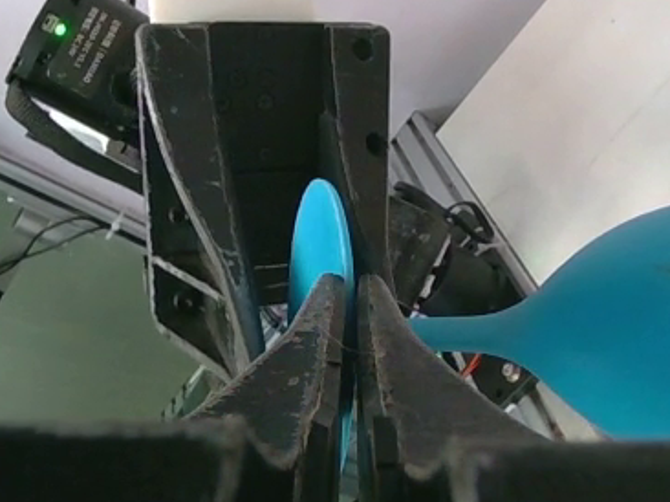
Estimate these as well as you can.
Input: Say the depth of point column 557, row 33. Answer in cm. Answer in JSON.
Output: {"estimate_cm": 66.7}
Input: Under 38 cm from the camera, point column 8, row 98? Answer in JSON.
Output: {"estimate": true}
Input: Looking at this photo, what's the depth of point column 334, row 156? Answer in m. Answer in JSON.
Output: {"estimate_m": 0.228}
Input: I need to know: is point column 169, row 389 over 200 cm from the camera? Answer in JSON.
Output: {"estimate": false}
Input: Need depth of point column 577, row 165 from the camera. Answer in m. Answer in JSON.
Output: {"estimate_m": 0.570}
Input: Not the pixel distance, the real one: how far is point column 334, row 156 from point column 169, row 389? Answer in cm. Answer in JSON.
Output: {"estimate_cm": 82.4}
